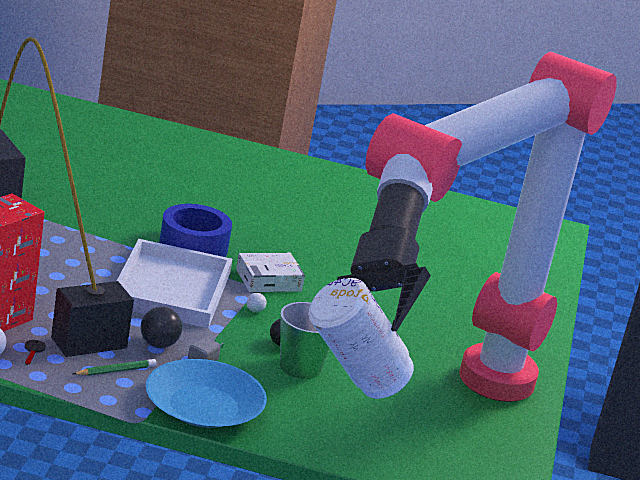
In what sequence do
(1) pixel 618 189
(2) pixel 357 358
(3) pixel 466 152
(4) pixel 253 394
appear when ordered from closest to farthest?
(2) pixel 357 358, (3) pixel 466 152, (4) pixel 253 394, (1) pixel 618 189

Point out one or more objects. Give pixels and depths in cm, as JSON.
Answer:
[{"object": "jar", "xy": [361, 337], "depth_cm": 173.9}, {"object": "charger", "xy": [205, 349], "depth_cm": 217.9}]

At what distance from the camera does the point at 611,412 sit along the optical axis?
3.70 meters

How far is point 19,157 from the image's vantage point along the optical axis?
2406 millimetres

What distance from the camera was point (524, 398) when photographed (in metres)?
2.26

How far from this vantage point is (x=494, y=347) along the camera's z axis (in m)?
2.24

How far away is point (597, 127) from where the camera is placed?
2.09 metres

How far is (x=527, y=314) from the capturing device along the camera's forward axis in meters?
2.19

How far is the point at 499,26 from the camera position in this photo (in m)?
5.65

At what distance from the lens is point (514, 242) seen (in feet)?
7.13

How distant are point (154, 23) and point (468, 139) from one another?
1.86m

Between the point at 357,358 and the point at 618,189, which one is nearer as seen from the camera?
the point at 357,358

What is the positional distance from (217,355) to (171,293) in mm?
184

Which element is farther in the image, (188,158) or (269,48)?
(269,48)

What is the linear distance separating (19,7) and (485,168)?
156.0cm

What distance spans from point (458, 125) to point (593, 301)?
266.6 centimetres

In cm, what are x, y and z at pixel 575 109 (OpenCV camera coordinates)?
(32.2, -16.5, 205.1)

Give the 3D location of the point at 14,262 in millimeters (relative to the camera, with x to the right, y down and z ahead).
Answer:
(-402, 30, 2141)
